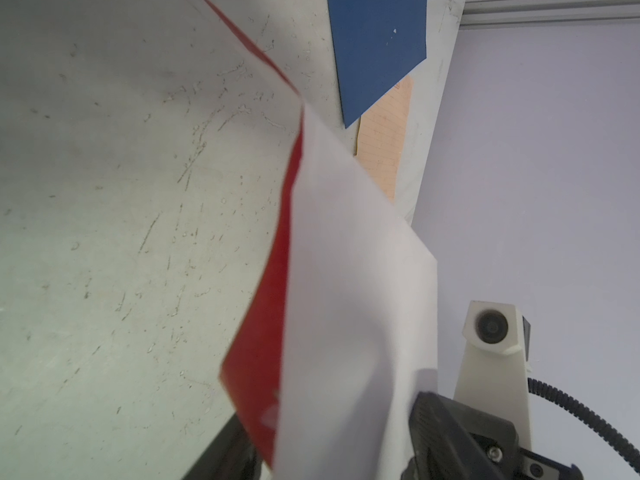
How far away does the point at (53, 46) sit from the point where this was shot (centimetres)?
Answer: 11.1 cm
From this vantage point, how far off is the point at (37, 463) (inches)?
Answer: 5.5 in
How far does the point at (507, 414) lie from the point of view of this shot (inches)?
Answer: 6.7 in
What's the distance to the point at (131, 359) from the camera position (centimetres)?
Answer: 16.2 cm
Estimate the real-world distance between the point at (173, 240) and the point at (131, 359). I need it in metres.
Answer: 0.062 m
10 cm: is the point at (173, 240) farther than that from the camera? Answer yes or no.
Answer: yes
